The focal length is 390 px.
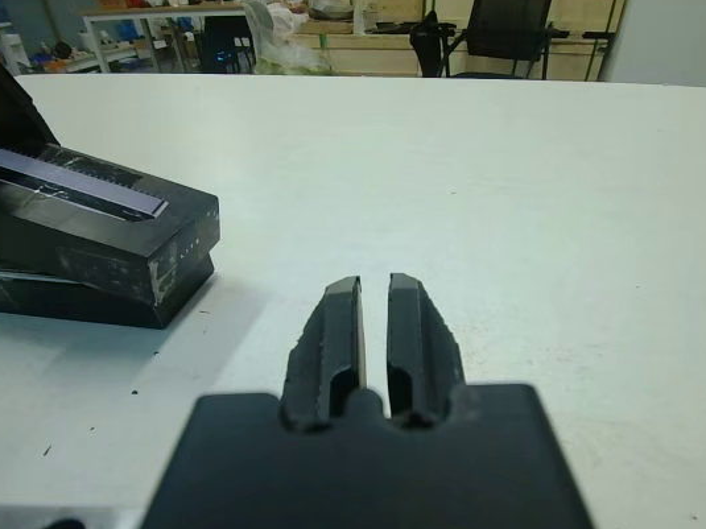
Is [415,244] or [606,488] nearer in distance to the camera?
[606,488]

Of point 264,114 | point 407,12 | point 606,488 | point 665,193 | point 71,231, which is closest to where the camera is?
point 606,488

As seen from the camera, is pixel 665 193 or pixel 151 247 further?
pixel 665 193

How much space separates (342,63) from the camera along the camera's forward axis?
8.960 feet

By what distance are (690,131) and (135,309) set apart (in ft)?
1.624

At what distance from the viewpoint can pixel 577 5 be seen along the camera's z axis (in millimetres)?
2327

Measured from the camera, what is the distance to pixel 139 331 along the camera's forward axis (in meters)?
0.180

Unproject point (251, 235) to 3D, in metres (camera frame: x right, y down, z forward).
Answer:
(-0.062, -0.017, 0.248)

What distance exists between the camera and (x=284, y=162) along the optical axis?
349 mm

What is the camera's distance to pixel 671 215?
0.799ft

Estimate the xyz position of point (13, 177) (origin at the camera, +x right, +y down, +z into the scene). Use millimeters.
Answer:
(-138, -35, 169)

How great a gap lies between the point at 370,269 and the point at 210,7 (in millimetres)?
3860

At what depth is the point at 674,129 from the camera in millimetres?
382

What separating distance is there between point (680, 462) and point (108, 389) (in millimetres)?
204

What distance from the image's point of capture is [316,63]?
2647 millimetres

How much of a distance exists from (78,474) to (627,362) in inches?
7.95

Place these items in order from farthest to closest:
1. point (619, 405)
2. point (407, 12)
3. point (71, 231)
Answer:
point (407, 12) → point (71, 231) → point (619, 405)

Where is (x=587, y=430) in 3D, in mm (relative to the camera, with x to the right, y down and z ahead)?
(80, 57, 125)

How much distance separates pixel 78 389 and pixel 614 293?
0.784 feet

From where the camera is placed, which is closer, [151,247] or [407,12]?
[151,247]

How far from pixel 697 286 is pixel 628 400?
0.096m

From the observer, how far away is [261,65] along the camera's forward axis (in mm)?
2686

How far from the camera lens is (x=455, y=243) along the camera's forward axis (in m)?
0.230
